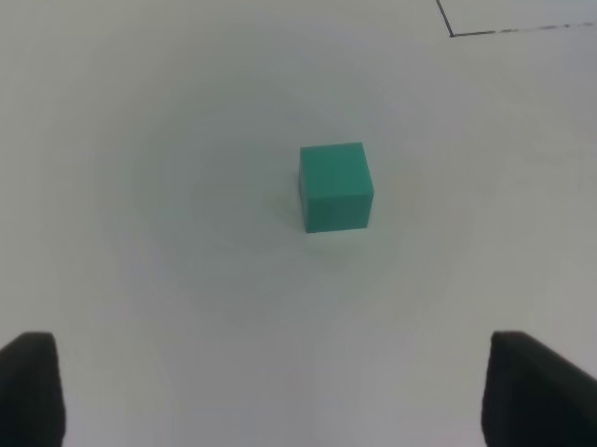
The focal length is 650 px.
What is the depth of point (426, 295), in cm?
39.6
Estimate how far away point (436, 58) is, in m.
0.52
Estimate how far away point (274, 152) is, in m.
0.46
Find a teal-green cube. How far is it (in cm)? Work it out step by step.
Position in the image: (335, 181)
Edges: (333, 144), (340, 229)
Apparent span = sqrt((340 - 333)**2 + (229 - 144)**2) = 85 px
Actual span ~ 5.5 cm
Distance = focal length * actual span / apparent span = 650 * 5.5 / 85 = 42.1 cm
